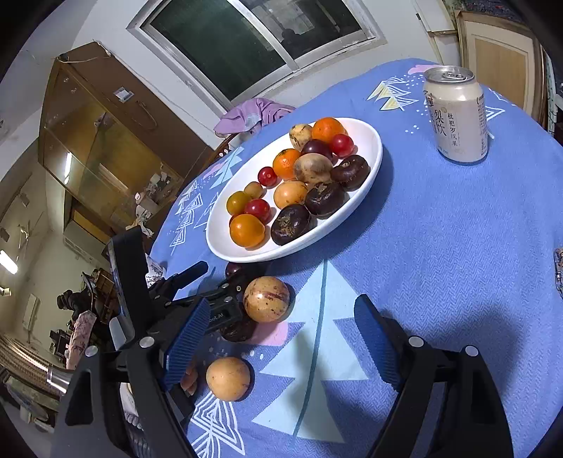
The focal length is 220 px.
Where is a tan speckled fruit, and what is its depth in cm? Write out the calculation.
Position in the image: (266, 295)
Edge pixels: (243, 299), (289, 299)
Size in pixels = 289 − 243 = 46 px
Physical size ≈ 4.1 cm
Distance from the camera = focal length × physical size ÷ size in pixels = 220 × 4.1 ÷ 46 = 19.6 cm
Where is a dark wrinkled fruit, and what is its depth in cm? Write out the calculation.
Position in the image: (292, 223)
Edge pixels: (270, 236), (308, 211)
Size in pixels = √((308 − 270)² + (236 − 211)²) = 45 px
Physical size ≈ 4.4 cm
Distance from the camera = focal length × physical size ÷ size in pixels = 220 × 4.4 ÷ 45 = 21.5 cm
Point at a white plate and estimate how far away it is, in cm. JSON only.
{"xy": [364, 135], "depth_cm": 23.1}
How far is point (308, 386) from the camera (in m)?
0.143
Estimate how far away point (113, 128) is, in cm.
92.8
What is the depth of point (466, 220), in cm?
13.2
